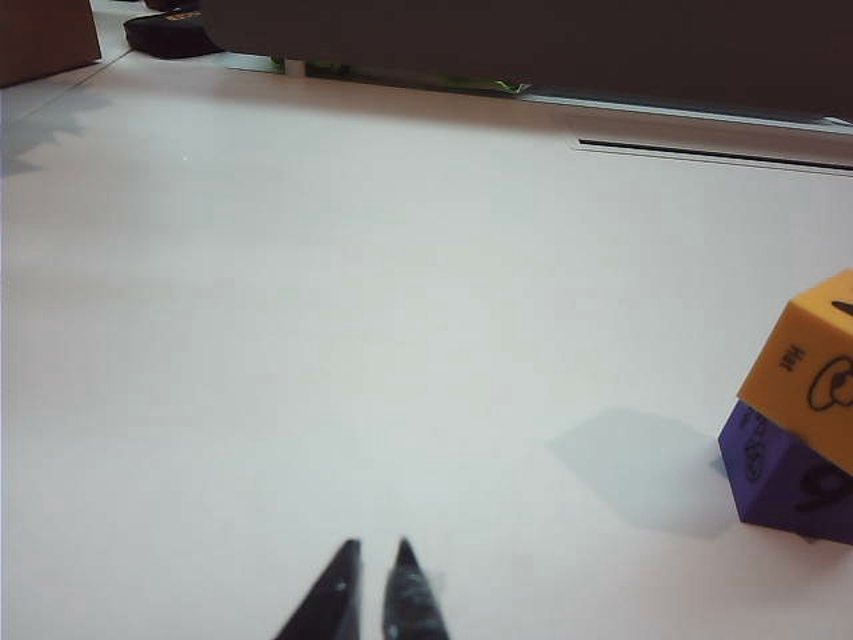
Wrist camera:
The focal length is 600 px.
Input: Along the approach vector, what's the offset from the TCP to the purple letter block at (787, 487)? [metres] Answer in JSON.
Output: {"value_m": 0.122}
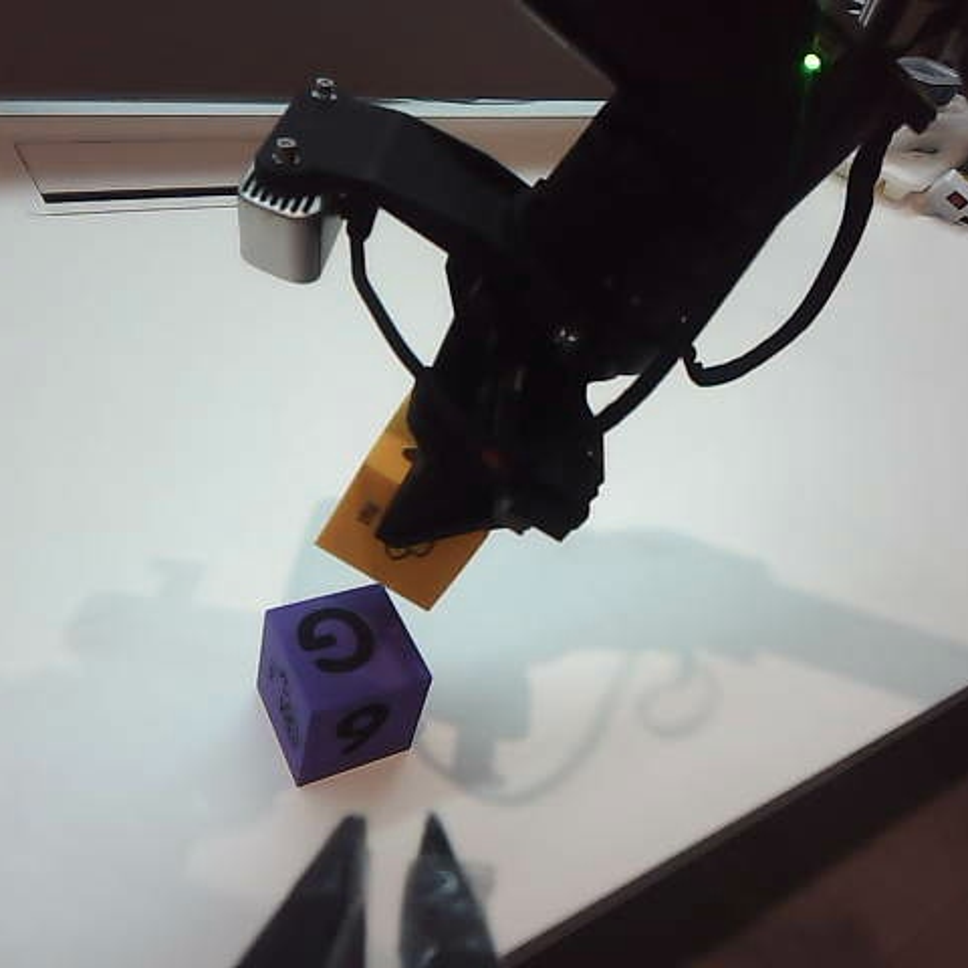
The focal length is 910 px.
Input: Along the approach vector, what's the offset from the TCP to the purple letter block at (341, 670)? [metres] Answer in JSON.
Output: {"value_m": 0.201}
